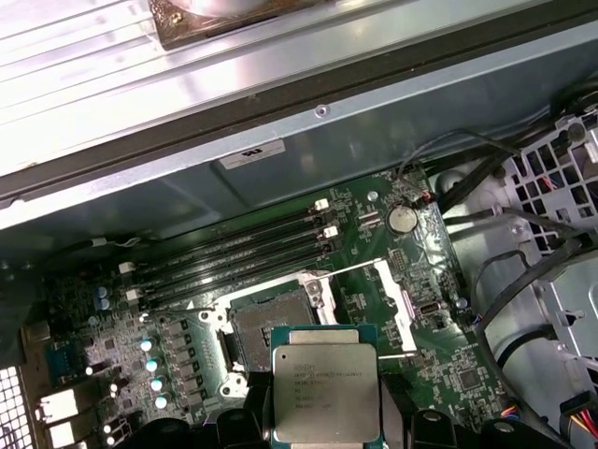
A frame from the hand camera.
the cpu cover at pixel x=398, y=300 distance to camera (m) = 0.221
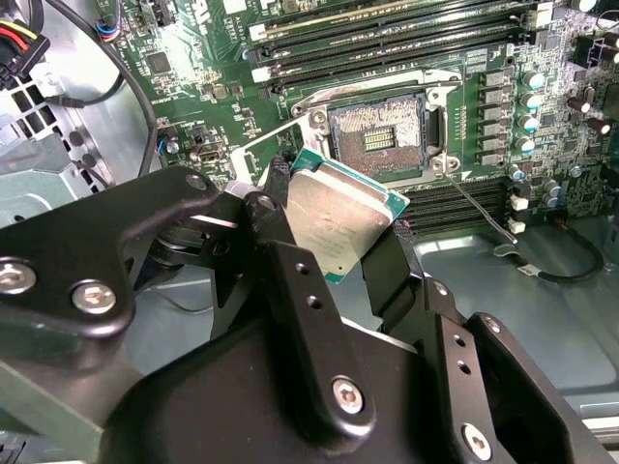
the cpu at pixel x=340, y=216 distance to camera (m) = 0.144
